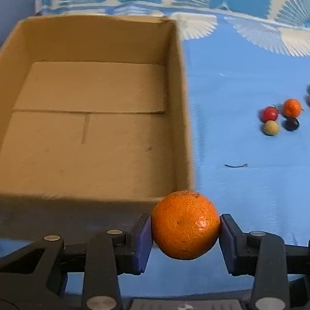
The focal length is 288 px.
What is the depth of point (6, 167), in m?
0.357
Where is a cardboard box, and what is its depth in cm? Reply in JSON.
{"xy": [80, 22], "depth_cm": 44.0}
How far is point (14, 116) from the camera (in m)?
0.408
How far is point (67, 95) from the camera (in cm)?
45.1
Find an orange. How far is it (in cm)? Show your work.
Location: (185, 223)
Edge pixels: (184, 190), (186, 260)
Size in the image = sqrt((186 - 184)^2 + (260 - 190)^2) = 70 px
Real size ≈ 3.3 cm
Depth = focal length * real size / size in the image = 288 * 3.3 / 70 = 13.6 cm
